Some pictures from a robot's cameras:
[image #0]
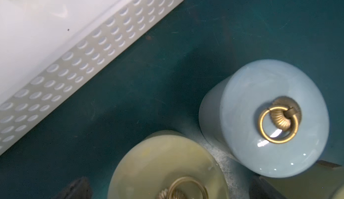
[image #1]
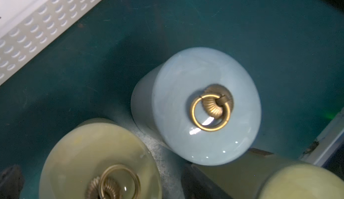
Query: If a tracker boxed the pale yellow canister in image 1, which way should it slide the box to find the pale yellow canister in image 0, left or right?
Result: right
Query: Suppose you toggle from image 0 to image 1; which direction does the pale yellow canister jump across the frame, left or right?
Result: left
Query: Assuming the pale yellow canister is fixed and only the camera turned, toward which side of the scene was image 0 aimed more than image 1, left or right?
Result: left
